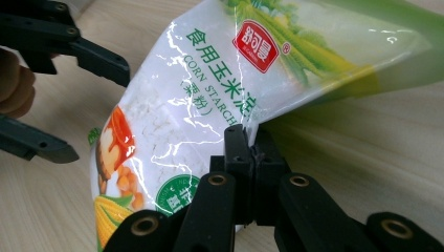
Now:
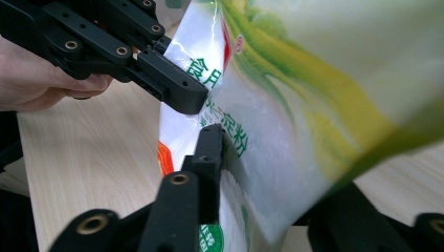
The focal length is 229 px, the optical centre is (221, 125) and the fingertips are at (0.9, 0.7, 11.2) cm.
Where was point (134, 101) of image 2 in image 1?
[59, 98]
